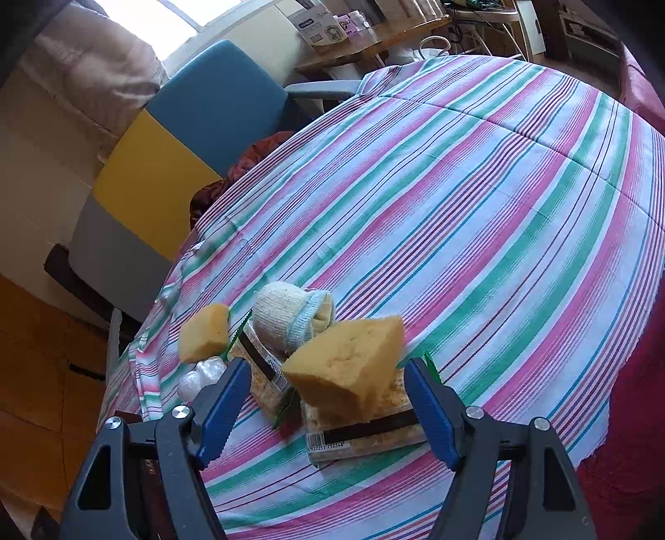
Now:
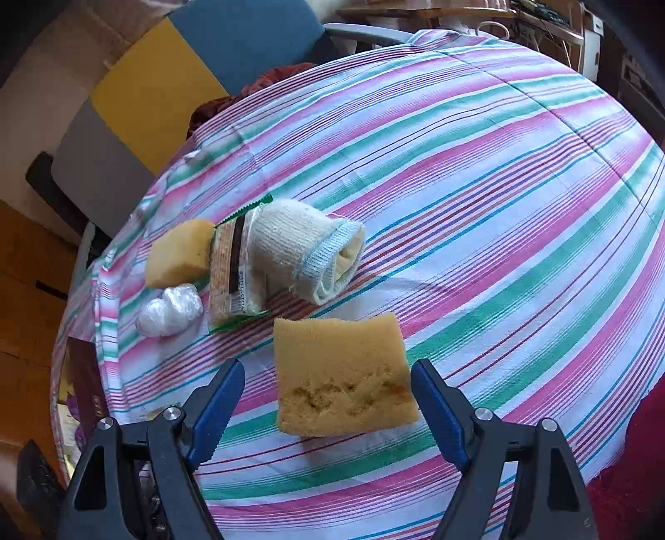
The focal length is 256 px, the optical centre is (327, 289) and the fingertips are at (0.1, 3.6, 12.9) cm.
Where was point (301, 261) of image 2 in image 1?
[286, 332]
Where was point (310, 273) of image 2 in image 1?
[295, 340]
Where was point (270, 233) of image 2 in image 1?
[263, 315]
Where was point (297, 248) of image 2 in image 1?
[282, 323]
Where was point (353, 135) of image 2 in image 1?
[322, 207]
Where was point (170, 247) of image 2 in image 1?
[195, 328]
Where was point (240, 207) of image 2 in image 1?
[245, 289]
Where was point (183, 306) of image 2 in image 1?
[214, 374]
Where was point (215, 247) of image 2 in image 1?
[231, 325]
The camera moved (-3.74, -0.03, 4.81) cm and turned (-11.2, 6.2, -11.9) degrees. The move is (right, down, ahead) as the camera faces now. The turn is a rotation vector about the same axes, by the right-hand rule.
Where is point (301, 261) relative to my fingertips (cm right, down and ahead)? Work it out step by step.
Match in image 1: (286, 332)
Lens distortion: small
Corrected for the turn = (286, 332) rotated by (11.2, -6.2, 11.9) degrees = (255, 270)
Shift in x = 255 − 301 = -46 px
Pixels from centre = 255 − 327 = -72 px
Depth = (focal length × move right − pixels from centre × move ahead) / shift = (256 × (-3.74) − (-72) × 4.81) / (-46) = (-957.44 − (-346.32)) / (-46) = -611.12 / (-46) = 13.3 cm
Right of the camera = (x − centre x) × depth / focal length = (301 − 327) × 13.3 / 256 = -1.4 cm
Down from the camera = (y − centre y) × depth / focal length = (261 − 289) × 13.3 / 256 = -1.5 cm
Offset = (right, down, depth) − fingertips = (-1.4, -1.5, 13.3) − (0.1, 3.6, 12.9) = (-1.5, -5.1, 0.4) cm
If I closed now, would that point be between the fingertips? no
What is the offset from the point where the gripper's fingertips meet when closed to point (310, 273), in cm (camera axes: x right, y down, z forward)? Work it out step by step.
Match in image 1: (295, 340)
Lens distortion: small
Corrected for the turn = (295, 340) rotated by (11.2, -6.2, 11.9) degrees = (262, 280)
Shift in x = 262 − 310 = -48 px
Pixels from centre = 262 − 327 = -65 px
Depth = (focal length × move right − pixels from centre × move ahead) / shift = (256 × (-3.74) − (-65) × 4.81) / (-48) = (-957.44 − (-312.65)) / (-48) = -644.79 / (-48) = 13.4 cm
Right of the camera = (x − centre x) × depth / focal length = (310 − 327) × 13.4 / 256 = -0.9 cm
Down from the camera = (y − centre y) × depth / focal length = (273 − 289) × 13.4 / 256 = -0.8 cm
Offset = (right, down, depth) − fingertips = (-0.9, -0.8, 13.4) − (0.1, 3.6, 12.9) = (-1.0, -4.4, 0.5) cm
If I closed now, would that point be between the fingertips? no
